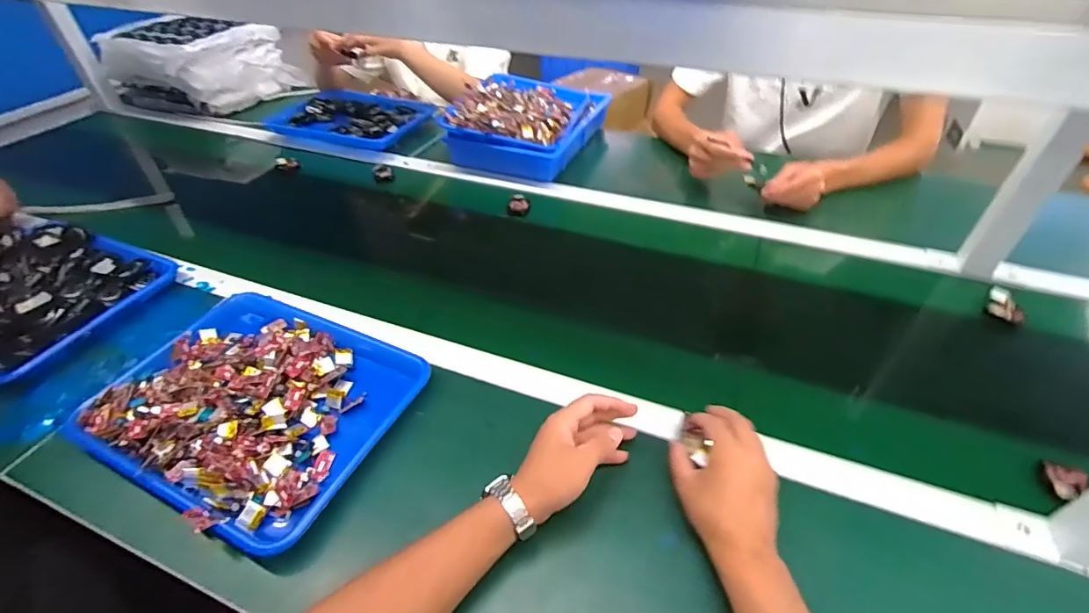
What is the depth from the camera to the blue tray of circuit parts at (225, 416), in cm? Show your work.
Edge pixels: (66, 434), (429, 368)
Physical size parallel to the image plane ≈ 42.4 cm
Apparent size = √((429 - 66)² + (434 - 368)²) = 369 px
Focal length ≈ 500 px
Distance = focal length × physical size / apparent size = 500 × 42.4 / 369 = 57.5 cm
